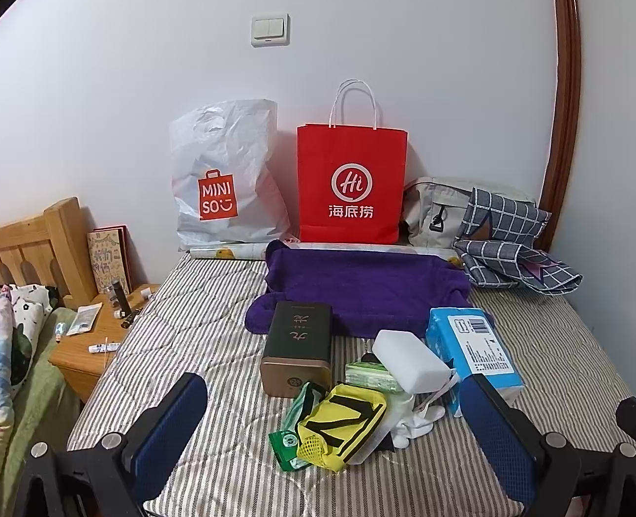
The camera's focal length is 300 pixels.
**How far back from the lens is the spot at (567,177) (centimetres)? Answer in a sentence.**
The estimated depth of the spot at (567,177) from the camera is 62.8 cm.

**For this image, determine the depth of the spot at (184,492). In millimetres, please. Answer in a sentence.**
Seen from the camera, the spot at (184,492) lies at a depth of 223 mm.

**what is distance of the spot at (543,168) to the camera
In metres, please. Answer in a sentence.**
Along the camera's viewing axis, the spot at (543,168) is 0.686 m out.

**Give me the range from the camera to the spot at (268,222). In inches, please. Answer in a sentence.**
Along the camera's viewing axis, the spot at (268,222) is 25.3 in out.

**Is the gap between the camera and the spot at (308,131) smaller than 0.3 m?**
No.

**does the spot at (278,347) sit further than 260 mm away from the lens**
Yes.

